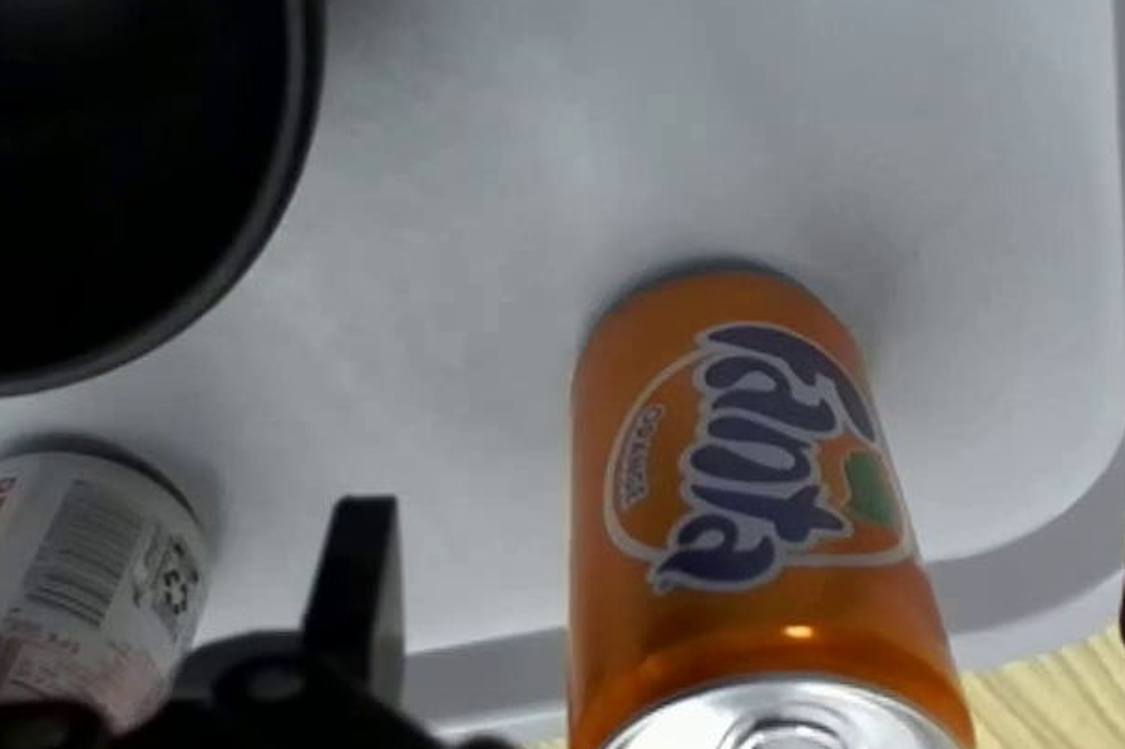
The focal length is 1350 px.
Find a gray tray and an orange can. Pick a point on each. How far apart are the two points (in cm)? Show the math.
Gray tray: at (799, 4), depth ≈ 22.6 cm
Orange can: at (766, 709), depth ≈ 17.5 cm
Offset across the image ≈ 10.7 cm
Depth offset = 22.6 - 17.5 = 5.1 cm
Straight-line distance = sqrt(offset across the image^2 + depth offset^2) = sqrt(10.7^2 + 5.1^2) = 11.9 cm
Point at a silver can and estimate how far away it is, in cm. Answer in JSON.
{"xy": [49, 612], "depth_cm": 24.4}
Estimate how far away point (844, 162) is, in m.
0.241
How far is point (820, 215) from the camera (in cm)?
24.8
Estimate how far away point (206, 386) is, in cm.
27.6
